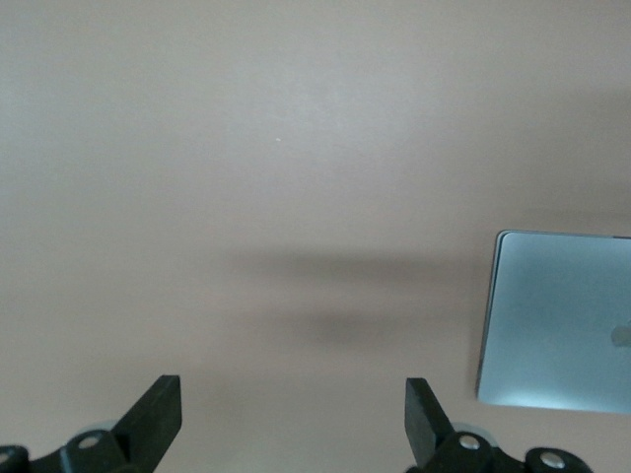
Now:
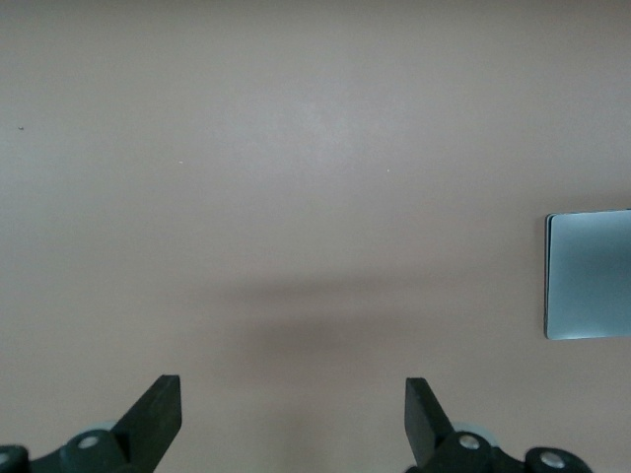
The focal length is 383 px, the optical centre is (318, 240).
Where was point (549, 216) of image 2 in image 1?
[502, 232]
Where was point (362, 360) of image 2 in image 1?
[222, 396]
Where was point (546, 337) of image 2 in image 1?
[477, 399]
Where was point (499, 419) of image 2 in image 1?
out of view
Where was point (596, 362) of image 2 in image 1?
[541, 439]
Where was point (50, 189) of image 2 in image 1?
out of view
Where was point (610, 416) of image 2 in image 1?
out of view
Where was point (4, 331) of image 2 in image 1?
out of view
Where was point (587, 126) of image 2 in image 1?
[575, 109]
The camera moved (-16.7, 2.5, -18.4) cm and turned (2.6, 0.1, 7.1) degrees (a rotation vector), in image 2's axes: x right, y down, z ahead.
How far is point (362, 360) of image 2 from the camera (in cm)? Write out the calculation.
In image 1: (222, 396)
Lens distortion: small
With the camera's turn undone = (222, 396) rotated by (-2.6, -0.1, -7.1) degrees = (241, 428)
Parallax in x = 241 - 362 = -121 px
Pixels from centre = 241 - 318 = -77 px
Depth = (focal length * move right - pixels from centre * move ahead) / parallax = (383 * (-16.7) - (-77) * (-18.4)) / (-121) = (-6396.1 - 1416.8) / (-121) = -7812.9 / (-121) = 64.6 cm
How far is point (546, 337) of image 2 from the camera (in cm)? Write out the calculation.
In image 1: (477, 399)
Lens distortion: small
With the camera's turn undone = (477, 399) rotated by (-2.6, -0.1, -7.1) degrees = (499, 398)
Parallax in y = 398 - 337 = 61 px
Pixels from centre = 398 - 240 = 158 px
Depth = (focal length * move down - pixels from centre * move ahead) / parallax = (383 * 2.5 - 158 * (-18.4)) / 61 = (957.5 - (-2907.2)) / 61 = 3864.7 / 61 = 63.4 cm
